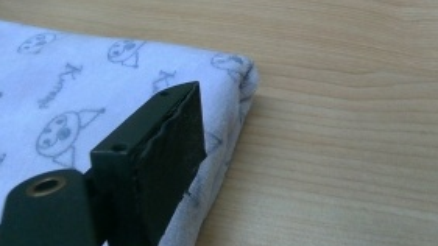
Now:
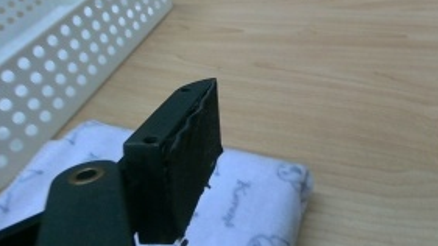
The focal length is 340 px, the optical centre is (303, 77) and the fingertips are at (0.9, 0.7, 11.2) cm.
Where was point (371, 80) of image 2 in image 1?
out of view
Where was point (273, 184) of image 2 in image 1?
[204, 73]
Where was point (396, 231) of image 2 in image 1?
[357, 134]
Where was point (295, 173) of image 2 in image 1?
[234, 62]
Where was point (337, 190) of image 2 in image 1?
[289, 93]
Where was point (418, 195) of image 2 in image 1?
[385, 97]
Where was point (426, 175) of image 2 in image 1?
[395, 76]
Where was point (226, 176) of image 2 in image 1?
[147, 68]
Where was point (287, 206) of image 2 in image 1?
[220, 96]
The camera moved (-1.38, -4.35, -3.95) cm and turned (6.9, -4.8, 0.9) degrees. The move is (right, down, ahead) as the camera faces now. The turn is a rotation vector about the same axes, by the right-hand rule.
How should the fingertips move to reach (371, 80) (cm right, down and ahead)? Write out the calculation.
Same point in image 1: out of view, so can't triangulate
Depth by eye ≈ 29.5 cm
Right of the camera = (x - centre x) · depth / focal length = (371 - 303) · 29.5 / 340 = 5.9 cm
Down from the camera = (y - centre y) · depth / focal length = (80 - 77) · 29.5 / 340 = 0.3 cm
From the fingertips = (right, down, depth) - fingertips = (5.9, 0.3, 29.5) - (0.9, 0.7, 11.2) = (5.0, -0.4, 18.3) cm
Would closing now pinch that exact spot? no
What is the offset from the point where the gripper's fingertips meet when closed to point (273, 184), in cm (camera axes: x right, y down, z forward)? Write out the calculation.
Same point in image 1: (204, 73)
Lens distortion: small
With the camera's turn undone = (204, 73) rotated by (-6.9, 4.8, -0.9) degrees = (234, 115)
Shift in y = 115 - 184 = -69 px
Pixels from centre = 115 - 77 = 38 px
Depth = (focal length · move down - pixels from centre · move ahead) / shift = (340 · (-4.35) - 38 · (-3.95)) / (-69) = (-1479 - (-150.1)) / (-69) = -1328.9 / (-69) = 19.3 cm
Right of the camera = (x - centre x) · depth / focal length = (273 - 303) · 19.3 / 340 = -1.7 cm
Down from the camera = (y - centre y) · depth / focal length = (184 - 77) · 19.3 / 340 = 6.1 cm
From the fingertips = (right, down, depth) - fingertips = (-1.7, 6.1, 19.3) - (0.9, 0.7, 11.2) = (-2.6, 5.4, 8.1) cm
Would closing now pinch that exact spot? no
